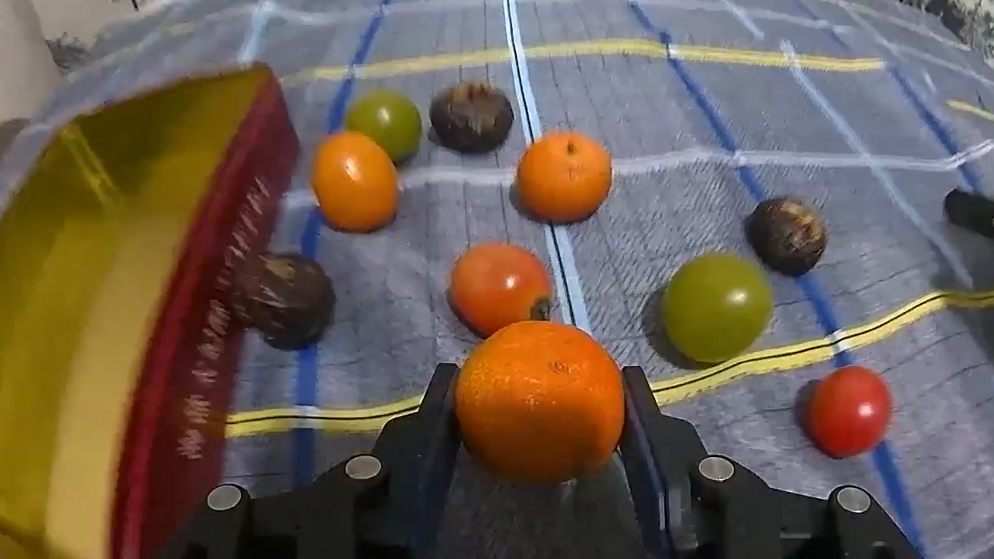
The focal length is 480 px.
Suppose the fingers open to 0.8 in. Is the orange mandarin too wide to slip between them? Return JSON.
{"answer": true}
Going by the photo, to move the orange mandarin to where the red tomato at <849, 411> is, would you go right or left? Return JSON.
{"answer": "right"}
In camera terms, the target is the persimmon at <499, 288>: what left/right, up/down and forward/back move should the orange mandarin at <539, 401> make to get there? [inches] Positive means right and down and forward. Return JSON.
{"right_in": -0.5, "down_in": -0.8, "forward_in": 1.8}
